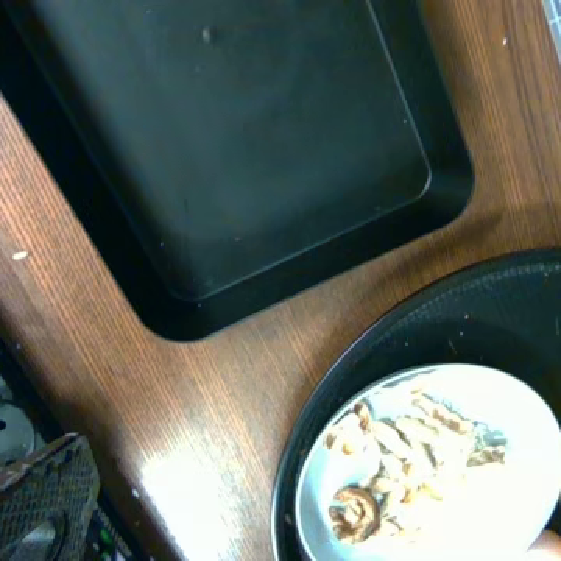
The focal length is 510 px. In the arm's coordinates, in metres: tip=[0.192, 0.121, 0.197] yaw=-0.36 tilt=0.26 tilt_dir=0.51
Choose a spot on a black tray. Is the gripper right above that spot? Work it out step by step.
Black tray: pixel (240, 125)
Spot straight below the gripper: (281, 248)
Offset right in the picture: about -0.021 m
Offset up in the picture: about 0.069 m
Picture right, in the arm's axes = (cos(yaw), sin(yaw)) = (cos(-0.36), sin(-0.36)) = (0.936, -0.352)
Picture up, in the arm's axes = (-sin(yaw), cos(yaw)) = (0.352, 0.936)
Move = offset right * picture right + offset up * picture up = -0.021 * (0.936, -0.352) + 0.069 * (0.352, 0.936) = (0.005, 0.072) m
Target = tip + move = (0.192, 0.121) + (0.005, 0.072) = (0.197, 0.193) m
Length of the move = sqrt(0.005^2 + 0.072^2) = 0.072 m
Lined up (within 0.02 m)? 0.072 >= 0.02, so no
